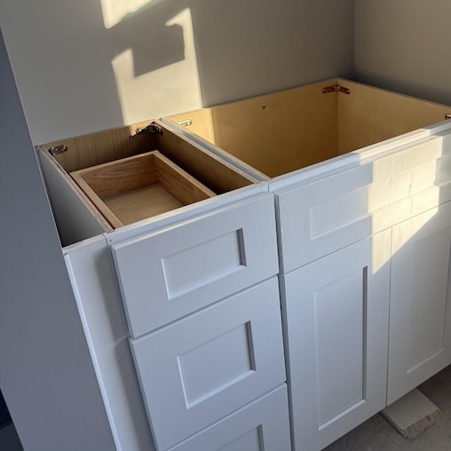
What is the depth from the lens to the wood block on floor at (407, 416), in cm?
161.7
